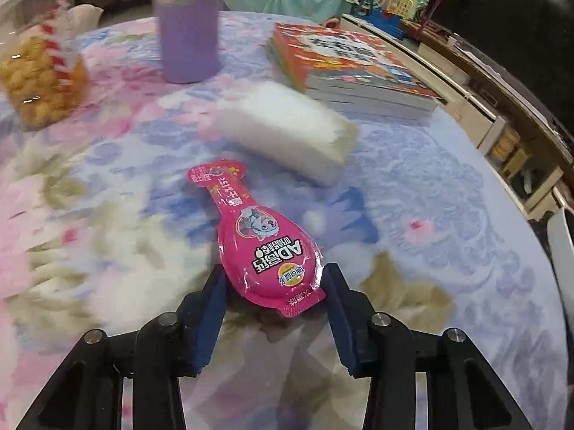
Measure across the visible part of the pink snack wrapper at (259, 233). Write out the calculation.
Actual size ≈ 3.7 cm
Endpoints: (219, 254), (289, 219)
Apparent size = √((289 - 219)² + (254 - 219)²) = 78 px
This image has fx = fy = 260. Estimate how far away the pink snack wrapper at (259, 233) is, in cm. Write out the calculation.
Distance from the camera = focal length · actual size / apparent size = 260 · 3.7 / 78 = 12.3 cm
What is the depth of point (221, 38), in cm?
30.4
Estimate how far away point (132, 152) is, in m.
0.166
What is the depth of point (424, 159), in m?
0.203
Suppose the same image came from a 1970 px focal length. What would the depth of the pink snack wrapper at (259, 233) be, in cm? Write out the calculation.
Distance from the camera = focal length · actual size / apparent size = 1970 · 3.7 / 78 = 93.4 cm
